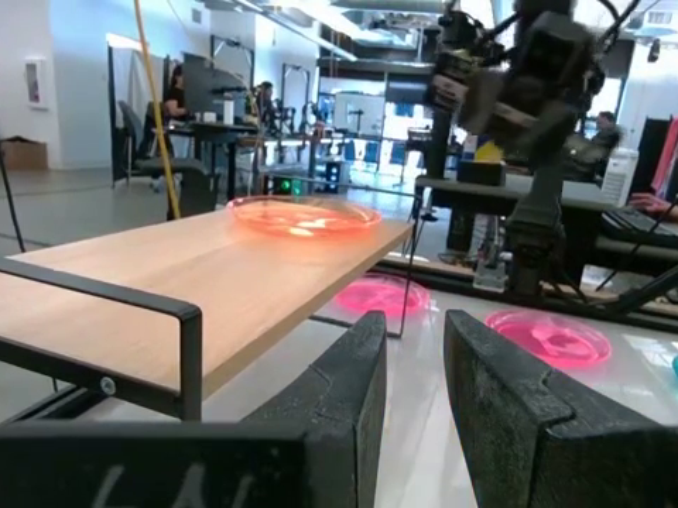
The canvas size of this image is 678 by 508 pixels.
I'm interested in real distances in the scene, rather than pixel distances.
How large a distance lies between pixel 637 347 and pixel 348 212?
0.445 m

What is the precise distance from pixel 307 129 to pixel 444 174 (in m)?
3.887

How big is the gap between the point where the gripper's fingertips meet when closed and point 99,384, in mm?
148

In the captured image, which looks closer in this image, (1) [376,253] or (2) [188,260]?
(2) [188,260]

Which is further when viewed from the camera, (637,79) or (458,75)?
(637,79)

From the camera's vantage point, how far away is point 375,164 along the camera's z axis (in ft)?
15.559

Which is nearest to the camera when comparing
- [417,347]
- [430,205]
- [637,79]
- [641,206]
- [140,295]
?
[140,295]

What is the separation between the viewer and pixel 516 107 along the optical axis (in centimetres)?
41.2

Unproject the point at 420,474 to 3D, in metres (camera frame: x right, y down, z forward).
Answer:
(0.063, 0.171, 0.347)

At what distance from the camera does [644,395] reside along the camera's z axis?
474 mm

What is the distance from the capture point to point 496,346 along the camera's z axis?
0.081m

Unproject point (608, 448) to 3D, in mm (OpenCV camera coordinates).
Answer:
(26, 19, 41)

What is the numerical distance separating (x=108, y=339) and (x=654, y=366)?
23.93 inches

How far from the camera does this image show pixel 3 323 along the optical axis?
0.734 feet

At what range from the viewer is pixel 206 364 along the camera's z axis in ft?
0.663

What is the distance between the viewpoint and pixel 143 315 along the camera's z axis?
0.244 meters

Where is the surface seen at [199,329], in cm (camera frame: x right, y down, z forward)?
(-5.2, 2.9, 17.7)

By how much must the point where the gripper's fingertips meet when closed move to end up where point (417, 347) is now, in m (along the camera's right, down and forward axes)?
(0.078, 0.095, 0.445)

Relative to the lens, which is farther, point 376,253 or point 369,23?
point 369,23

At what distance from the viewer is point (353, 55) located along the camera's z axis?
15.961 ft

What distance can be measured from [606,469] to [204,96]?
4348mm

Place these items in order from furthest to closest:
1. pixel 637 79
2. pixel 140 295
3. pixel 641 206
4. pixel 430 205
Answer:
pixel 637 79 → pixel 641 206 → pixel 430 205 → pixel 140 295

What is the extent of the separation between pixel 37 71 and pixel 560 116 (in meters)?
6.491

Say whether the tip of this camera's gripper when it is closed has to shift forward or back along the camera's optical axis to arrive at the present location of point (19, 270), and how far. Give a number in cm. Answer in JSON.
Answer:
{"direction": "forward", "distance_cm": 9.9}

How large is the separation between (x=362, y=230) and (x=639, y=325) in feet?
1.664

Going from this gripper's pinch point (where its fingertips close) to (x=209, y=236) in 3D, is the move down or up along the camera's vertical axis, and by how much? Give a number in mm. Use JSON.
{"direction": "up", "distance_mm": 35}

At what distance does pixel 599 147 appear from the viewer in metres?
0.396
